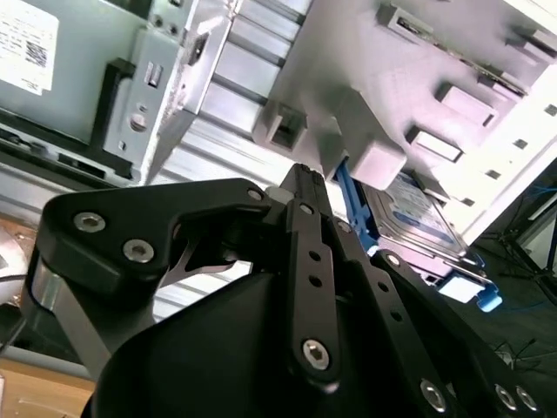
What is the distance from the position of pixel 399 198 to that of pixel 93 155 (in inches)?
9.11

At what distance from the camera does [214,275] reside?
463mm

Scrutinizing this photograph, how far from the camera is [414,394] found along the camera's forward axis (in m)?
0.06

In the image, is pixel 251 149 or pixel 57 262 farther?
pixel 251 149

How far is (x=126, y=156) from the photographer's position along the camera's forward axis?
18.5cm

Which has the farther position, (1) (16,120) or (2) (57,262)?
(1) (16,120)

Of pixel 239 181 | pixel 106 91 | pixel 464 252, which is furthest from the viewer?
pixel 464 252

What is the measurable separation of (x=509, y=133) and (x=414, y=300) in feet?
1.08

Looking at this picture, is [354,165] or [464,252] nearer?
[354,165]

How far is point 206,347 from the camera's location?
0.06m

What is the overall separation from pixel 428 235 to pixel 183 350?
0.781 ft

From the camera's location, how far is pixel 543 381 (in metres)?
1.92

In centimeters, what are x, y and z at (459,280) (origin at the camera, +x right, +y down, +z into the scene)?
(13.0, 5.3, 24.4)

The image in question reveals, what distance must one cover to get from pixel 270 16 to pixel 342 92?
0.305 ft

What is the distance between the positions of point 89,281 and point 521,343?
2213 millimetres

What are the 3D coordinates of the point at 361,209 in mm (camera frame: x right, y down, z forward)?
(63, 2, 257)

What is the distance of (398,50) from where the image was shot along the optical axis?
0.30m

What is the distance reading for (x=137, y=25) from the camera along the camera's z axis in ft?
0.53

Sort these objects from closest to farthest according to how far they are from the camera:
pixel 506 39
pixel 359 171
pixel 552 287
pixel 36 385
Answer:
pixel 359 171, pixel 506 39, pixel 36 385, pixel 552 287

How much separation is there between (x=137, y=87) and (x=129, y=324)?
13.0 cm

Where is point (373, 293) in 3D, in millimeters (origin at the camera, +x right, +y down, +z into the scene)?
(25, 23, 89)

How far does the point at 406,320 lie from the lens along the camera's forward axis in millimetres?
85

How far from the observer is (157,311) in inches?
19.48
